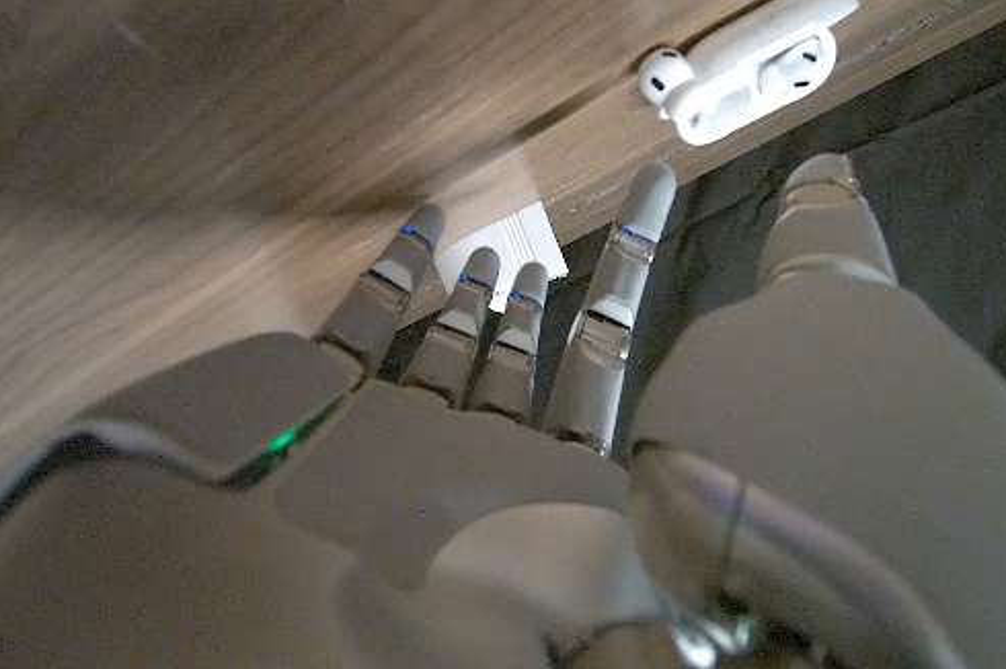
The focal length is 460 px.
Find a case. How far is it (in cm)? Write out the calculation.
Pixel: (752, 56)
Endpoints: (657, 109), (831, 30)
Apparent size = √((831 - 657)² + (109 - 30)²) = 191 px
Physical size ≈ 6.7 cm
Depth = focal length × physical size / apparent size = 460 × 6.7 / 191 = 16.1 cm
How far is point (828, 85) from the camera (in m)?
0.38
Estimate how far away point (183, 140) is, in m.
0.09
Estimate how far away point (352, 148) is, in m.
0.12
